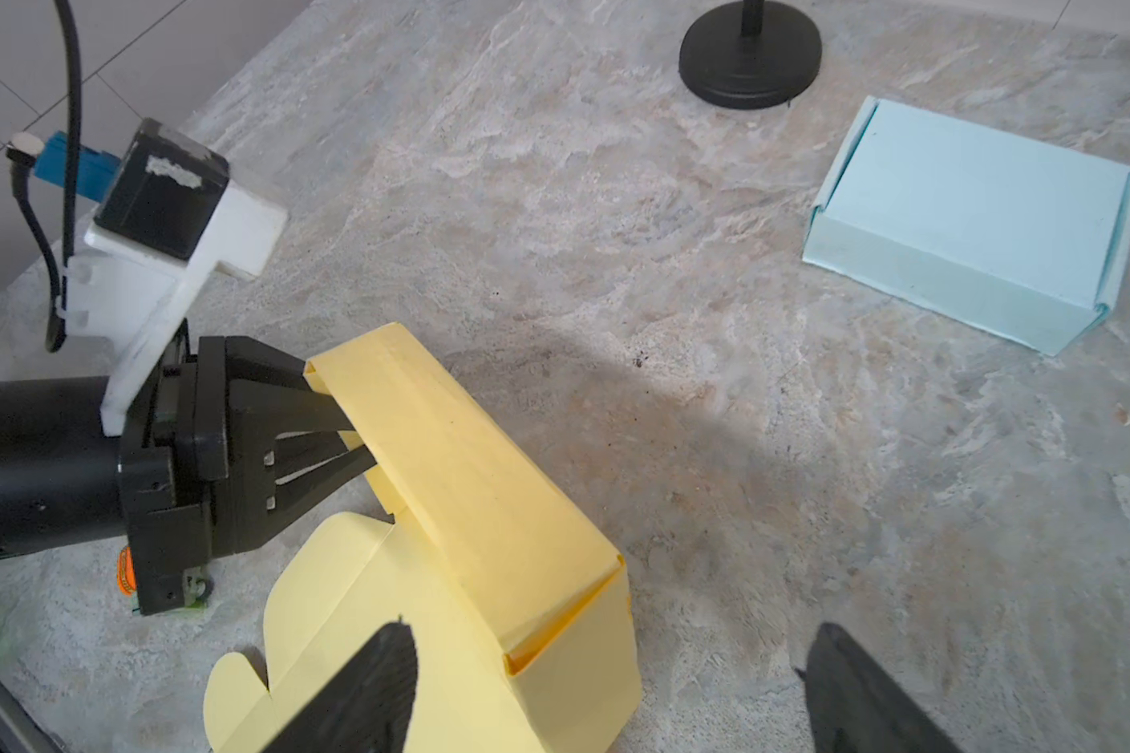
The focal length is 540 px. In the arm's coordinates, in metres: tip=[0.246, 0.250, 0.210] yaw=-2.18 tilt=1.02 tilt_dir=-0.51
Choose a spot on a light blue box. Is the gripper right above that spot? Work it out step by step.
Light blue box: at (977, 220)
Where the gripper would land: (658, 682)
Offset right in the image: about 0.199 m
Offset up in the image: about 0.212 m
Image right, in the arm's axes = (cos(yaw), sin(yaw)) = (cos(-2.18), sin(-2.18)) = (-0.572, -0.820)
Image up, in the arm's axes = (-sin(yaw), cos(yaw)) = (0.820, -0.572)
Move = offset right * image right + offset up * image up = 0.199 * (-0.572, -0.820) + 0.212 * (0.820, -0.572) = (0.060, -0.284) m
Goal = tip + move = (0.246, 0.250) + (0.060, -0.284) = (0.306, -0.034) m
Length of the move = sqrt(0.060^2 + (-0.284)^2) = 0.290 m
Lined up (within 0.02 m)? 0.290 >= 0.02, so no
